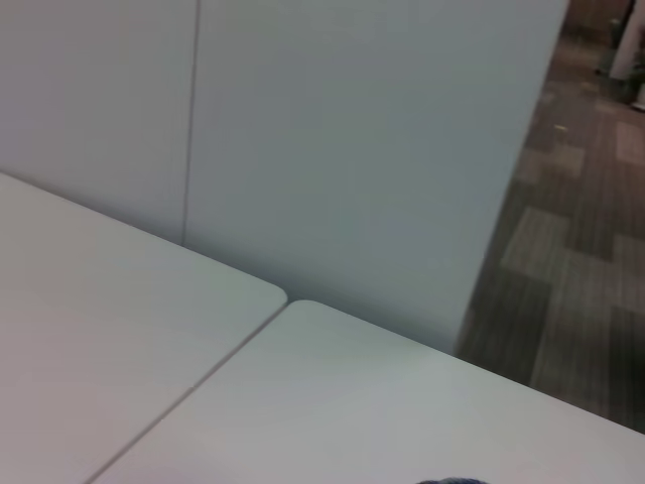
(1) Measure how far the white wall at (353, 151) and the point at (132, 64) are from each other. Report lengths in cm.
Solution: 30.6
(2) Need depth of the white wall at (353, 151) from the camera. Report lengths in cm.
Solution: 69.8
(3) Depth comparison between the point at (198, 109) and the point at (562, 247): which is farther?
Solution: point at (562, 247)
(4) Who's closer to the camera, the point at (184, 343) or the point at (611, 342)?
Solution: point at (184, 343)
(5) Taking depth into account, what's the distance between the point at (642, 29) and the point at (562, 247) (cm)?
Solution: 535.1
